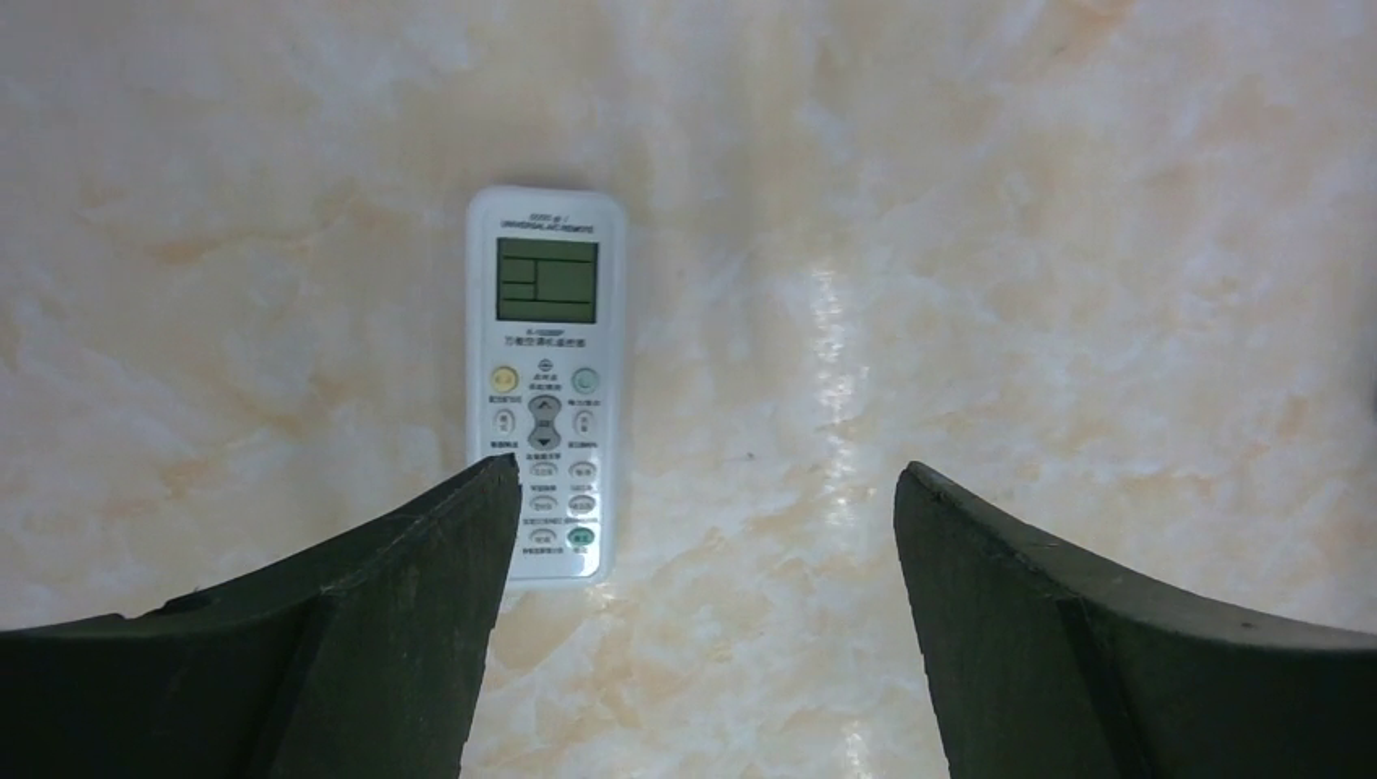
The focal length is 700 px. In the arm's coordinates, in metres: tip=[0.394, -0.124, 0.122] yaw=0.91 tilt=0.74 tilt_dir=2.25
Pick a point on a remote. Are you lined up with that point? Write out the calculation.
Remote: at (548, 234)
Where the gripper would land if lowered vertically: (638, 399)
Gap right in the image ≈ -0.030 m
Gap up in the image ≈ 0.056 m
Image right, in the arm's axes = (cos(yaw), sin(yaw)) = (cos(0.91), sin(0.91)) = (0.614, 0.790)
Image up, in the arm's axes = (-sin(yaw), cos(yaw)) = (-0.790, 0.614)
Move = gap right × image right + gap up × image up = -0.030 × (0.614, 0.790) + 0.056 × (-0.790, 0.614) = (-0.063, 0.011) m
Goal = tip + move = (0.394, -0.124) + (-0.063, 0.011) = (0.331, -0.113) m
Length of the move = √((-0.063)² + 0.011²) = 0.064 m
Lined up (within 0.02 m)? 0.064 ≥ 0.02, so no
